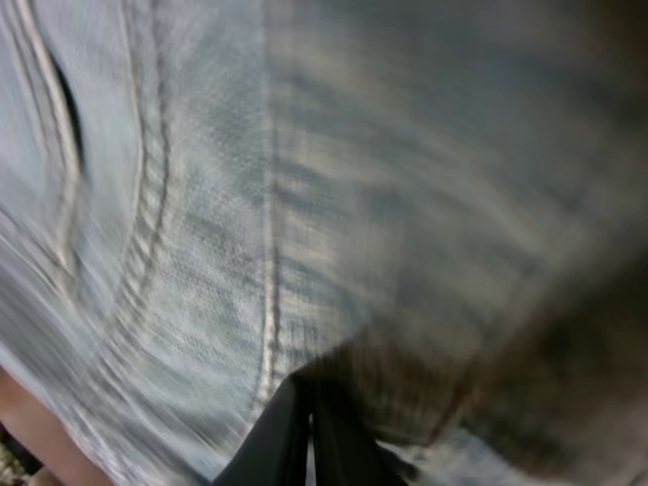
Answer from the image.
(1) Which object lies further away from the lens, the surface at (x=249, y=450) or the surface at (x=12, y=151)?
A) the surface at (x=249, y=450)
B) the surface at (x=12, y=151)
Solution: B) the surface at (x=12, y=151)
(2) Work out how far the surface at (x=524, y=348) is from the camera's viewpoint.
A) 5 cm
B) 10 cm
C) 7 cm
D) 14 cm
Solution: C) 7 cm
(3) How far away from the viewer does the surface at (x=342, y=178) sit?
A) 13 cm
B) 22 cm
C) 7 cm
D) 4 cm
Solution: C) 7 cm
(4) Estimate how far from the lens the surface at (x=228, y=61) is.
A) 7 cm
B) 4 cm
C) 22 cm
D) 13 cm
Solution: A) 7 cm
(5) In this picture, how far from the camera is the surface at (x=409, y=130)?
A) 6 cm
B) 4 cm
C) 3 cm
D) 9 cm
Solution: A) 6 cm
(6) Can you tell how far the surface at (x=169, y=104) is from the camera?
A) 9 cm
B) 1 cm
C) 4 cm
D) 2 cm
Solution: A) 9 cm
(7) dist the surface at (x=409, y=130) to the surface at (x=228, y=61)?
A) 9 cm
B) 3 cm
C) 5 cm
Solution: B) 3 cm
